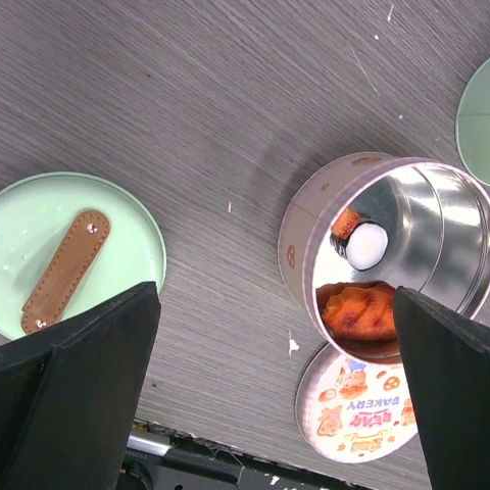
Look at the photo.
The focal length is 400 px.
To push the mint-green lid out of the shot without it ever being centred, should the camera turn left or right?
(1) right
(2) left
1
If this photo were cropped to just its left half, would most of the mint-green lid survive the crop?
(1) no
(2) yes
2
